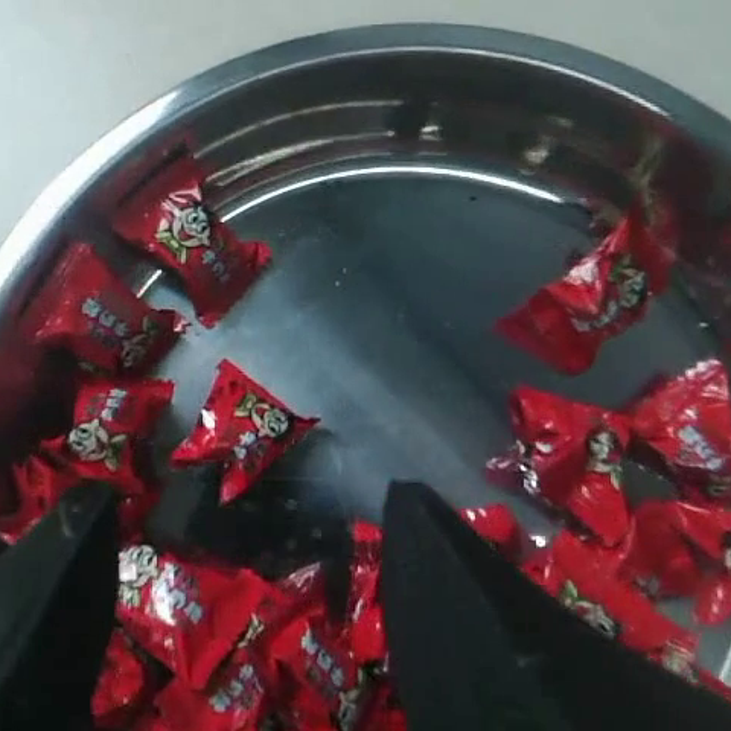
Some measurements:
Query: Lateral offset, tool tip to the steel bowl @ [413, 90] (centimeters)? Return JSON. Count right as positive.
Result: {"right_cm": 4.3}
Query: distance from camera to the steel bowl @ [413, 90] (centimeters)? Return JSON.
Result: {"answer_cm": 19.8}
